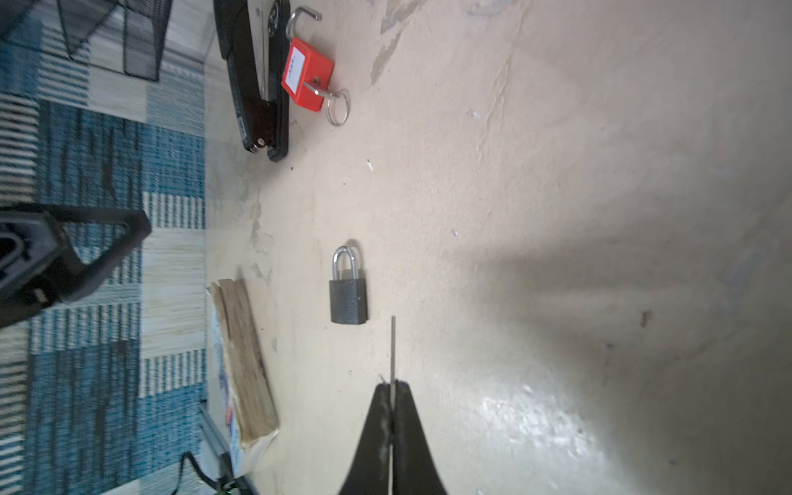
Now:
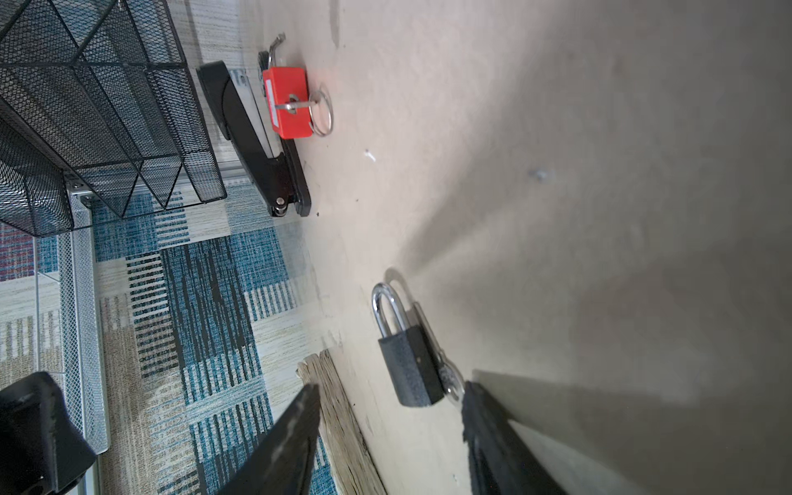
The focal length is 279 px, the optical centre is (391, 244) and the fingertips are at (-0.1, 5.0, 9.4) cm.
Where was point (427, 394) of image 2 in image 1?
[357, 318]
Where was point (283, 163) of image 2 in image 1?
[272, 108]
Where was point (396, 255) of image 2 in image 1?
[363, 234]
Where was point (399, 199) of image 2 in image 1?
[380, 203]
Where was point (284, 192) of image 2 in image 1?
[264, 133]
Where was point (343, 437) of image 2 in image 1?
[244, 352]
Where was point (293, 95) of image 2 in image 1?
[317, 78]
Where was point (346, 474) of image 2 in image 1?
[241, 378]
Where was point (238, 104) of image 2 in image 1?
[247, 32]
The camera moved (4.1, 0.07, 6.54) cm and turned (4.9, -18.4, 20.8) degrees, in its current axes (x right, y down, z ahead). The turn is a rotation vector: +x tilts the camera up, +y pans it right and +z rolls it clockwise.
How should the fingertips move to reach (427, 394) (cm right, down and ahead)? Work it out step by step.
Match in image 1: (357, 318)
Lens distortion: small
Without the rotation = (357, 318) rotated by (-4.9, 18.4, -20.8) degrees = (481, 337)
Disparity in y = 337 - 394 = -57 px
Pixels from centre = 337 - 244 = 93 px
Depth = (focal length * move down - pixels from centre * move ahead) / disparity = (279 * 0.07 - 93 * 6.54) / (-57) = (19.53 - 608.22) / (-57) = -588.69 / (-57) = 10.3 cm
Right of the camera ~ 1.3 cm
Down from the camera ~ 5.2 cm
From the fingertips = (right, down, depth) - fingertips = (1.3, 5.2, 10.3) - (-0.1, 5.0, 9.4) = (1.4, 0.2, 0.9) cm
Between the fingers? maybe
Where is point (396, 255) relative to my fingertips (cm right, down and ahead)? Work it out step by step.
Match in image 1: (363, 234)
Lens distortion: small
Without the rotation = (363, 234) rotated by (-4.9, 18.4, -20.8) degrees = (454, 252)
Disparity in x = 454 - 396 = 58 px
Pixels from centre = 454 - 391 = 63 px
Depth = (focal length * move right - pixels from centre * move ahead) / disparity = (279 * 4.1 - 63 * 6.54) / 58 = (1143.9 - 412.02) / 58 = 731.88 / 58 = 12.6 cm
Right of the camera = (x - centre x) * depth / focal length = (396 - 391) * 12.6 / 279 = 0.2 cm
Down from the camera = (y - centre y) * depth / focal length = (255 - 244) * 12.6 / 279 = 0.5 cm
From the fingertips = (right, down, depth) - fingertips = (0.2, 0.5, 12.6) - (-0.1, 5.0, 9.4) = (0.3, -4.5, 3.2) cm
Between the fingers? no
